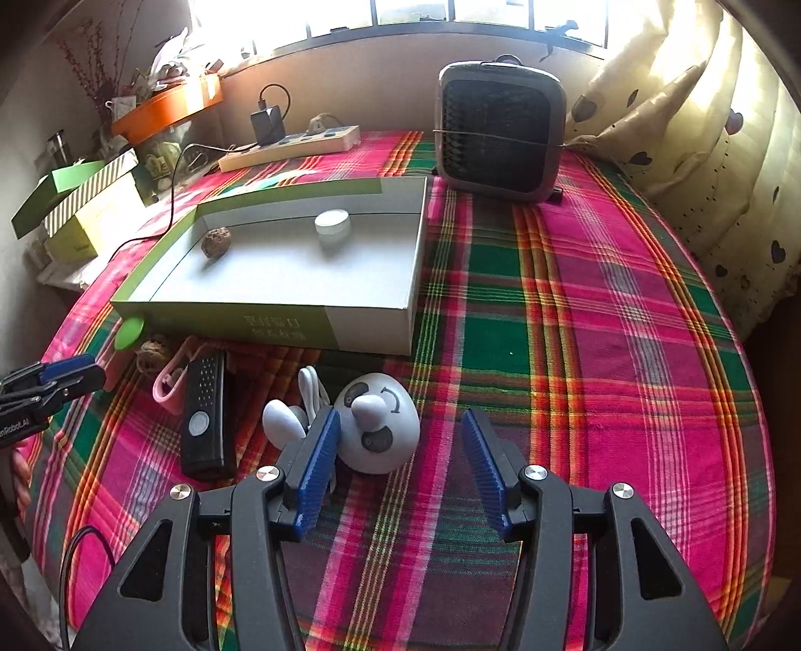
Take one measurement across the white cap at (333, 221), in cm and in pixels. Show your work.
True span ≈ 2.6 cm
Edges: (314, 225), (349, 219)
Span in pixels = √((349 - 314)² + (225 - 219)²) = 36 px
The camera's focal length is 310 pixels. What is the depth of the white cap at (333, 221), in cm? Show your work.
Distance = focal length · true span / span in pixels = 310 · 2.6 / 36 = 22.4 cm
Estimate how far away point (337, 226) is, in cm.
21.4
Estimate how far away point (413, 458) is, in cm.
12.7
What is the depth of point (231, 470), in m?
0.112
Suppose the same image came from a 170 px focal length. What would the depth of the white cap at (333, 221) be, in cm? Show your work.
Distance = focal length · true span / span in pixels = 170 · 2.6 / 36 = 12.3 cm
